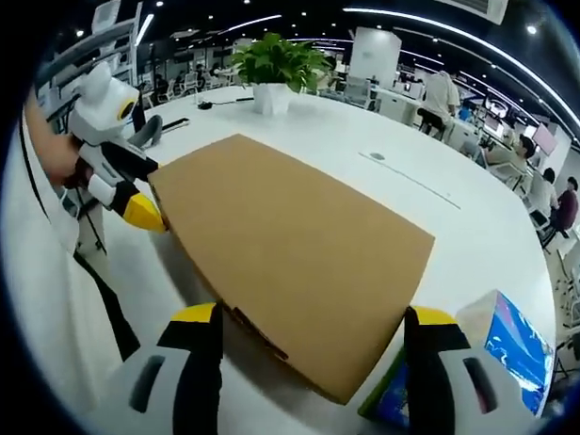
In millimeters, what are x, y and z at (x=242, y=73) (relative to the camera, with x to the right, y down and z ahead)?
(-190, -533, 583)

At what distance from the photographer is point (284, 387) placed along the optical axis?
0.434 feet

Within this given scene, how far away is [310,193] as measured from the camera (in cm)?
16.4

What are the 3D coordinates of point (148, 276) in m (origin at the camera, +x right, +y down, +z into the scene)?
(-0.188, 0.076, 0.204)

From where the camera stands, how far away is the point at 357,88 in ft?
8.234

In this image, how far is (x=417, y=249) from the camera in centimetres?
12.5

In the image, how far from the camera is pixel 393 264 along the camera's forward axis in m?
0.117

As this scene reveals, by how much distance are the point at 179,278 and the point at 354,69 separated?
18.381ft

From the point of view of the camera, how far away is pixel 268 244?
130 mm

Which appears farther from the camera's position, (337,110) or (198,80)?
(198,80)

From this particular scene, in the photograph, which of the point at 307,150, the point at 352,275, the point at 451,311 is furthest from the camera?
the point at 307,150

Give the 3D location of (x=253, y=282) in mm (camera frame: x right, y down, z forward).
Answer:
(-22, 38, 111)

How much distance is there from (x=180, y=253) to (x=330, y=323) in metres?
0.220

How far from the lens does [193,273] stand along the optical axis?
21.6cm

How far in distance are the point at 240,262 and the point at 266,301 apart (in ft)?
0.103

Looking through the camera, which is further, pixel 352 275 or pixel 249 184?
pixel 249 184

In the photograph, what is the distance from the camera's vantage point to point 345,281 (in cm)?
11.1

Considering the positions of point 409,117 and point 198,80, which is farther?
point 198,80

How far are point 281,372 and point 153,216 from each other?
0.616ft

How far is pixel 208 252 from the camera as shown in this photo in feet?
0.410

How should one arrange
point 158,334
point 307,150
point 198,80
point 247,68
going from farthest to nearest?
1. point 198,80
2. point 247,68
3. point 307,150
4. point 158,334

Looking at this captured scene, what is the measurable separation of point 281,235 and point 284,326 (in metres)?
0.061

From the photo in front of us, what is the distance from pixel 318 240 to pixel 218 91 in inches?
62.74
